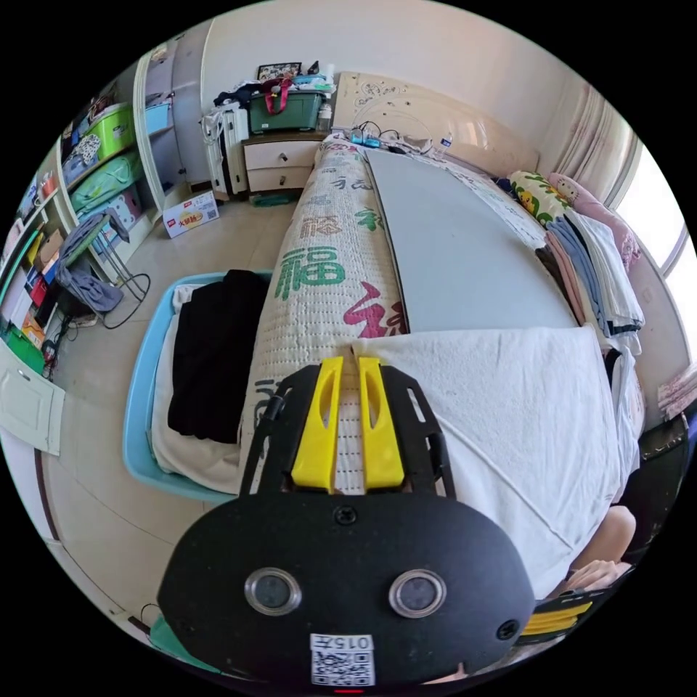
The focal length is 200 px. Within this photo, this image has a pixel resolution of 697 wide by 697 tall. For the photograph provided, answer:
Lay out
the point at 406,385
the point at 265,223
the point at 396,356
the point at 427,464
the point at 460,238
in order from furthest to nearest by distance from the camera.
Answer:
the point at 265,223 → the point at 460,238 → the point at 396,356 → the point at 406,385 → the point at 427,464

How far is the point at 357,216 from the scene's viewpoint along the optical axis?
30.4 centimetres

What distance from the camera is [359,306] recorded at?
0.204m

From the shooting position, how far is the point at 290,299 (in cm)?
20.3

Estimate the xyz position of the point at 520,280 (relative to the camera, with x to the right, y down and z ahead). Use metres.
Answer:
(0.292, -0.128, 0.265)

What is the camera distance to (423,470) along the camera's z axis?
61mm

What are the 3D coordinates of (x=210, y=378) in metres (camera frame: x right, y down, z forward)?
(-0.251, 0.043, 0.312)

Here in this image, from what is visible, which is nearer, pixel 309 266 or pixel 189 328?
pixel 309 266

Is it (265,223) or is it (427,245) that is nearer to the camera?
(427,245)

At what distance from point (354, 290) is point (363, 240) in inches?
4.48

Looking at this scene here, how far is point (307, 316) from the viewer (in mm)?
190

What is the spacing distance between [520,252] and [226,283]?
0.677 meters

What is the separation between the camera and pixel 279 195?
1.006 metres

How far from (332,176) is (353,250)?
37.6 cm

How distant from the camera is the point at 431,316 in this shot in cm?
19.2

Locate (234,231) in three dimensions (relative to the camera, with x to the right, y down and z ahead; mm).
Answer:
(-647, -677, 892)

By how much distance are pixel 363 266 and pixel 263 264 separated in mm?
739

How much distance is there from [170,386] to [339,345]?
41.2 centimetres

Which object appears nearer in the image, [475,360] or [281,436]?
[281,436]

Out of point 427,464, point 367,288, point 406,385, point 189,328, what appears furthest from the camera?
point 189,328

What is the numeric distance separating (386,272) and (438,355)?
12.8 centimetres

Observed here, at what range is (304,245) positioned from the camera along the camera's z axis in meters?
0.256

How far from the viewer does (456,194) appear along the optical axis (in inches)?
18.16
